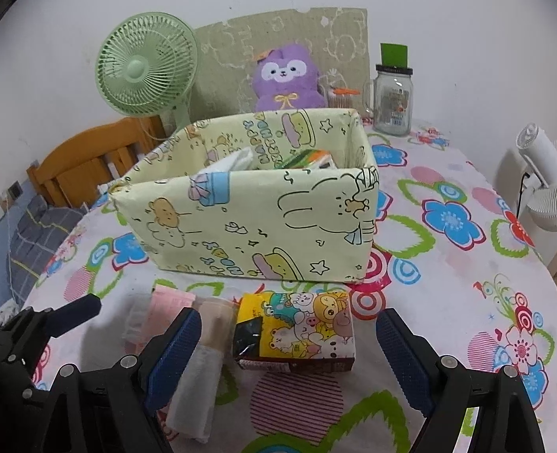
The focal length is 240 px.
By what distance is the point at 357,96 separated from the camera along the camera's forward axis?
0.405 m

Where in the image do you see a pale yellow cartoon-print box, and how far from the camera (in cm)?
(251,227), 15.1 cm

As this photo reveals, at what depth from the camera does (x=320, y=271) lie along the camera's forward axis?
168 millimetres

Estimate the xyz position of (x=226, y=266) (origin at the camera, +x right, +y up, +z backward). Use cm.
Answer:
(-4.1, -3.1, -18.4)

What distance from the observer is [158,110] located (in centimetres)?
38.7

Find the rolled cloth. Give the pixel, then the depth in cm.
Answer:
(207,370), 12.1 cm

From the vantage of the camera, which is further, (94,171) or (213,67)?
(94,171)

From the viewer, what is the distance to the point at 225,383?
133 mm

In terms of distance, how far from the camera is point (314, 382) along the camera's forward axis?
4.98 inches

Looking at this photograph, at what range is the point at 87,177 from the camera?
0.710 m

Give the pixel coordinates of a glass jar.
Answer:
(393, 101)

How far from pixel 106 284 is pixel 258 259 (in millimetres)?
187

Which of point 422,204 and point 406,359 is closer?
point 406,359

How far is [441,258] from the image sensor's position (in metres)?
0.181

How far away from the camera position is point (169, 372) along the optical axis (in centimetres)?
7.2

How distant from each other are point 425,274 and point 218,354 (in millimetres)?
169

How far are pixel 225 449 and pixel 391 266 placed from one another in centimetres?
18.5

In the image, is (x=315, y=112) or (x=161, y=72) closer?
(x=315, y=112)

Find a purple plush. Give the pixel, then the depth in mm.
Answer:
(288, 77), 405 mm

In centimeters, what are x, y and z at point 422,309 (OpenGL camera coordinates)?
(10.7, -6.0, -15.0)

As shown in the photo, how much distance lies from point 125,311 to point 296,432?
0.592ft

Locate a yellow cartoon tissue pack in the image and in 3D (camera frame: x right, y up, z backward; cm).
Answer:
[302, 330], at (1.4, -6.1, -13.4)
